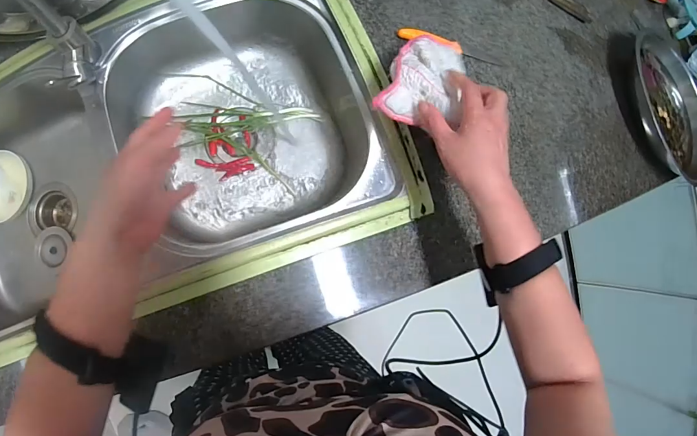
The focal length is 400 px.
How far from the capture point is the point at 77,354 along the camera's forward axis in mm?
224

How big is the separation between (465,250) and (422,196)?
3.64 inches

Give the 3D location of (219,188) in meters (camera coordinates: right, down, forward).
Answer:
(-0.199, -0.049, 0.598)

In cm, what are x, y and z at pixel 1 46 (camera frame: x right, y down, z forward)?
(-49.8, -29.9, 39.5)

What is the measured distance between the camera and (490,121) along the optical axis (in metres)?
0.387

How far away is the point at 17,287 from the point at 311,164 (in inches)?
22.11

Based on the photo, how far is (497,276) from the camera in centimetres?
36.8

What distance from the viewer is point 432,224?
0.505 metres

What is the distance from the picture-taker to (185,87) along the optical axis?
0.588 m

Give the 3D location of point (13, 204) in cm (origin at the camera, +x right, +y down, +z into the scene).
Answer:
(-57.2, -5.1, 51.3)

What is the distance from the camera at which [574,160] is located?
1.877 feet

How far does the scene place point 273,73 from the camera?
62.4 cm

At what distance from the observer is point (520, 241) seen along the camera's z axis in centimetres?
34.6

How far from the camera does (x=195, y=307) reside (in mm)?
435
